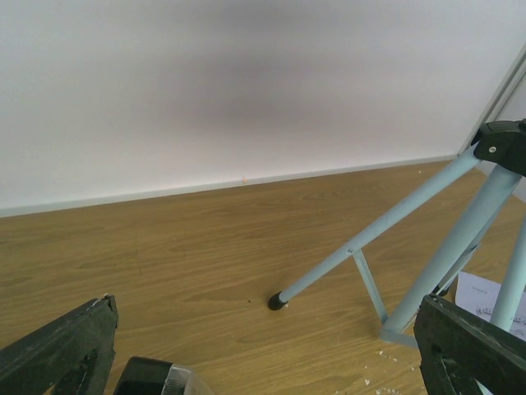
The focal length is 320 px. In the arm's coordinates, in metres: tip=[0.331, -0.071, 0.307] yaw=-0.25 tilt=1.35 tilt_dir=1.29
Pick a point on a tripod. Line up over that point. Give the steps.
Tripod: at (499, 141)
Going straight down, the gripper lands: below the image
Offset right in the image ≈ 0.169 m
Offset up in the image ≈ 0.150 m
Image right, in the arm's axes = (cos(yaw), sin(yaw)) = (cos(-0.25), sin(-0.25)) = (0.969, -0.247)
Image up, in the arm's axes = (-sin(yaw), cos(yaw)) = (0.247, 0.969)
Move = offset right * image right + offset up * image up = 0.169 * (0.969, -0.247) + 0.150 * (0.247, 0.969) = (0.201, 0.104) m
Target = tip + move = (0.331, -0.071) + (0.201, 0.104) = (0.532, 0.033) m
Distance to move = sqrt(0.201^2 + 0.104^2) = 0.226 m
Lined up already (within 0.02 m)? 0.226 >= 0.02, so no
